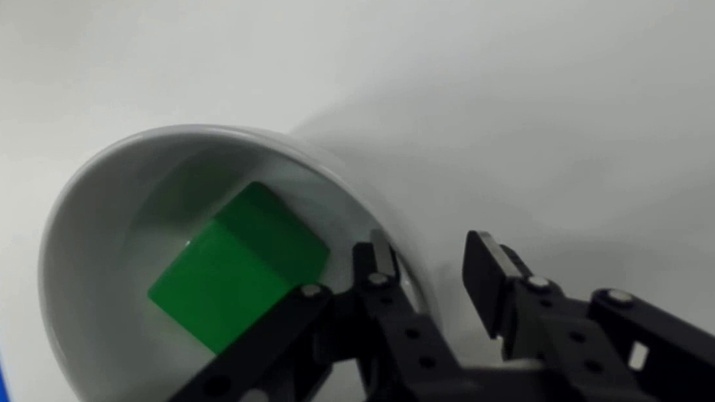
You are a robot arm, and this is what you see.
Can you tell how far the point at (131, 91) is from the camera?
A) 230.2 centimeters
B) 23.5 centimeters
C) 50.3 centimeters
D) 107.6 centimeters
B
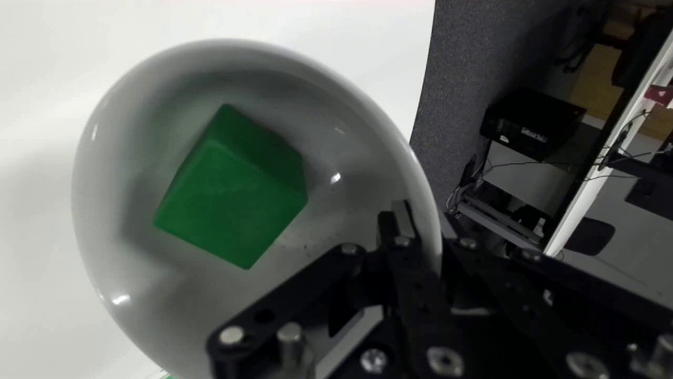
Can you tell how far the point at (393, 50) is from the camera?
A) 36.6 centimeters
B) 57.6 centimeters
A
